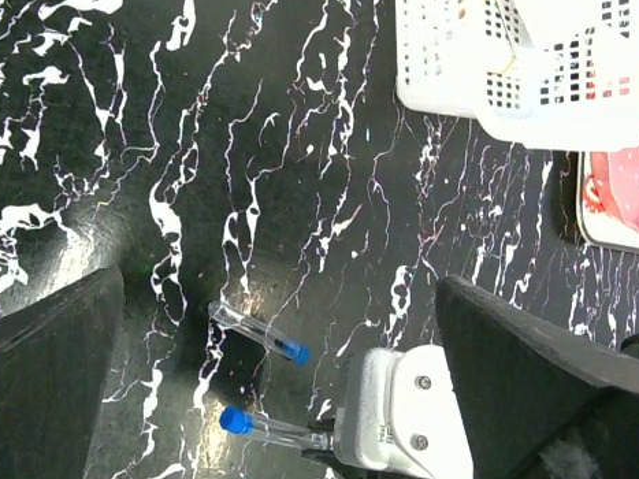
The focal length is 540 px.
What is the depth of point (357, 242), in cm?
42.0
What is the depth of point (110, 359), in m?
0.14
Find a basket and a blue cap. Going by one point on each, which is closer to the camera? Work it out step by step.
Basket: pixel (582, 92), depth ≈ 52.1 cm
Blue cap: pixel (236, 420), depth ≈ 29.2 cm
Depths: 29.2 < 52.1
Answer: blue cap
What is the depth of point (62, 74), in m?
0.29
